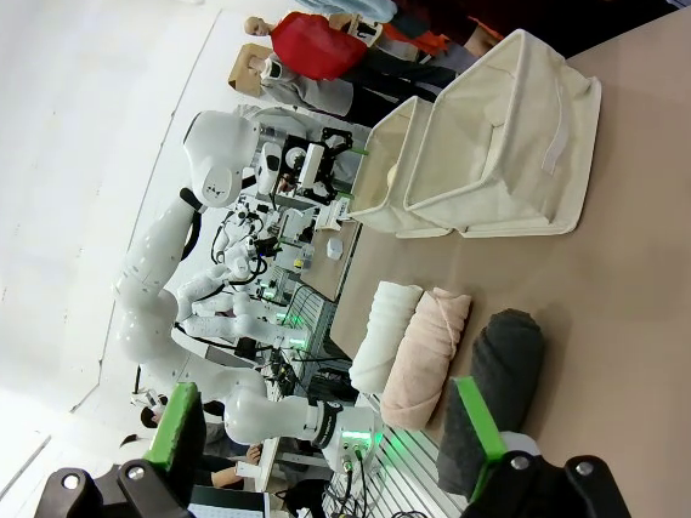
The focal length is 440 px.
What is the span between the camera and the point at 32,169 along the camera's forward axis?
169.58 inches

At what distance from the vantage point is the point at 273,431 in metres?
1.04

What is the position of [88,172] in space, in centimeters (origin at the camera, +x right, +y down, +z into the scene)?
(-309.7, -106.8, 463.1)

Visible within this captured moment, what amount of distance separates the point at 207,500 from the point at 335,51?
2797 millimetres

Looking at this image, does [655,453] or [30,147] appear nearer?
[655,453]

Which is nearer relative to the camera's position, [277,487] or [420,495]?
[420,495]

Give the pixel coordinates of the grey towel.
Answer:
[496, 393]

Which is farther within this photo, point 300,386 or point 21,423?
point 21,423

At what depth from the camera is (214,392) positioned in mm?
1018

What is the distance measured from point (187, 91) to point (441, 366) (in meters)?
5.26

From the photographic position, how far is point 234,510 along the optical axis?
123.7cm

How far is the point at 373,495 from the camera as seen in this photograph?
0.98 m

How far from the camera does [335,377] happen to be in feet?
7.25

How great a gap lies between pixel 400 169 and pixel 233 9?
5319 mm

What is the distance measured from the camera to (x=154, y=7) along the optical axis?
455.1 cm

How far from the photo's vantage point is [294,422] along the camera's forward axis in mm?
1052

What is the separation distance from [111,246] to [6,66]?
2.78 metres

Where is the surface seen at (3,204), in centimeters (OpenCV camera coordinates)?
(-414.5, -70.7, 417.7)
